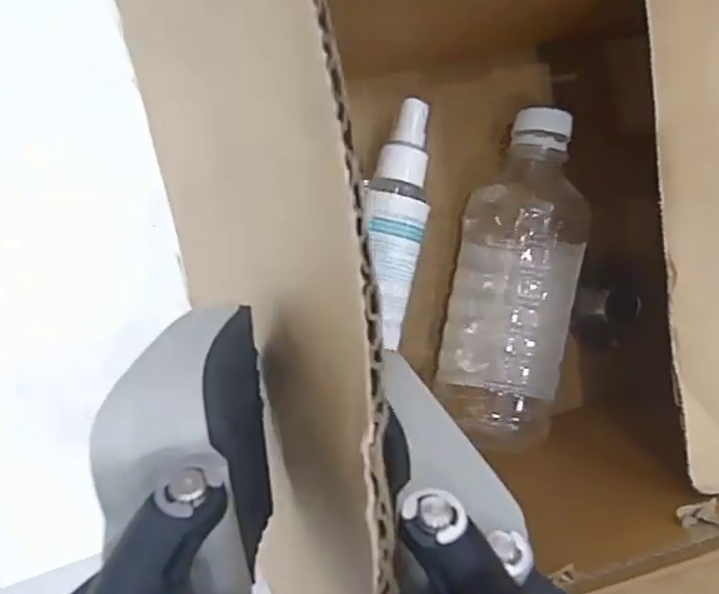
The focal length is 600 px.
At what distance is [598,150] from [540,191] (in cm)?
6.6

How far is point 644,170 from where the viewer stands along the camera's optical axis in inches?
13.28

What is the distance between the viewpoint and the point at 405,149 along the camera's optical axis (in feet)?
0.914

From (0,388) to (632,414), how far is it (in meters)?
0.347

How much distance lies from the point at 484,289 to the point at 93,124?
0.222 m

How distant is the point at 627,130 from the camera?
13.18 inches

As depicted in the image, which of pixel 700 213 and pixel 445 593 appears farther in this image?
pixel 700 213

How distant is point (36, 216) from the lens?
315 mm

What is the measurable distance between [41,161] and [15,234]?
0.041m

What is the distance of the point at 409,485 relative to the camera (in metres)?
0.096

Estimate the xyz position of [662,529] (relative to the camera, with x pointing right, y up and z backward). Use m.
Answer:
(0.125, -0.095, -0.241)

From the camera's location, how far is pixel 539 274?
0.292 metres

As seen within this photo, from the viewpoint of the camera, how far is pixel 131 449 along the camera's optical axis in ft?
0.312

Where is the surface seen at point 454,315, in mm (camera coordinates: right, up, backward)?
(48, -10, -305)

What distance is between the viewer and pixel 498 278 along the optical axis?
295 millimetres

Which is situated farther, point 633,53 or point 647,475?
point 633,53

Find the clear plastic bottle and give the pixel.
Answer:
(512, 278)

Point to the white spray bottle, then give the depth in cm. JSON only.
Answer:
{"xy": [395, 201], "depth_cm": 27.7}

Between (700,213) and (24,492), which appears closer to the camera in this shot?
(700,213)
